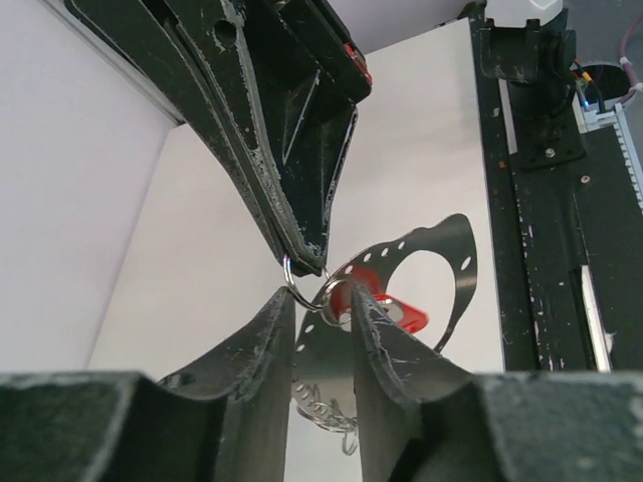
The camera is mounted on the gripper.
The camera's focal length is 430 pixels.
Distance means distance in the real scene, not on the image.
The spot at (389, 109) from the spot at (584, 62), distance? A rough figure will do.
around 28 centimetres
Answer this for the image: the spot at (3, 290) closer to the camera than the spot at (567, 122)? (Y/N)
N
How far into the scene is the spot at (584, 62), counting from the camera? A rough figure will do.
around 56 centimetres
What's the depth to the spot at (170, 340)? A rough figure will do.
around 70 centimetres
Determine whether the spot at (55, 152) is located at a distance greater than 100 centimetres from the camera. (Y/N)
N
